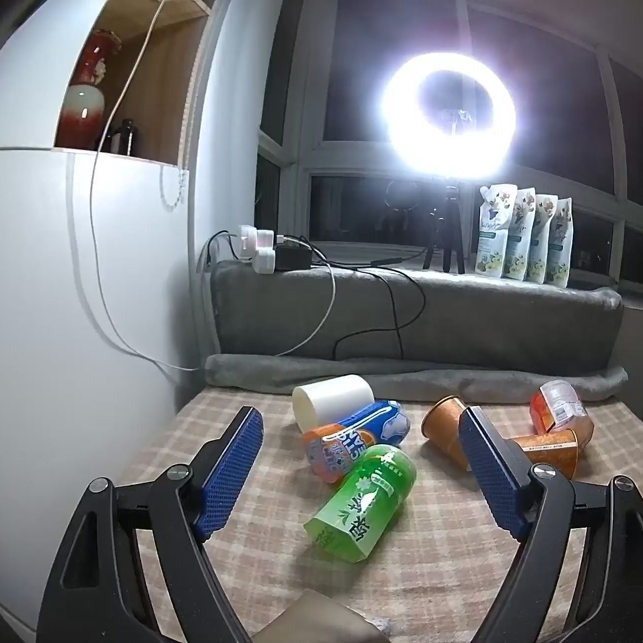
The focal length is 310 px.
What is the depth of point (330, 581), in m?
0.193
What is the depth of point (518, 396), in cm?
47.3
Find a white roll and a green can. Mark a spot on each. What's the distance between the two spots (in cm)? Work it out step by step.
White roll: pixel (321, 402), depth ≈ 36.5 cm
Green can: pixel (354, 519), depth ≈ 20.9 cm
Offset across the image ≈ 7.5 cm
Depth offset = 36.5 - 20.9 = 15.6 cm
Total distance = sqrt(offset across the image^2 + depth offset^2) = sqrt(7.5^2 + 15.6^2) = 17.3 cm
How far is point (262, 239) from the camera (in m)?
0.484
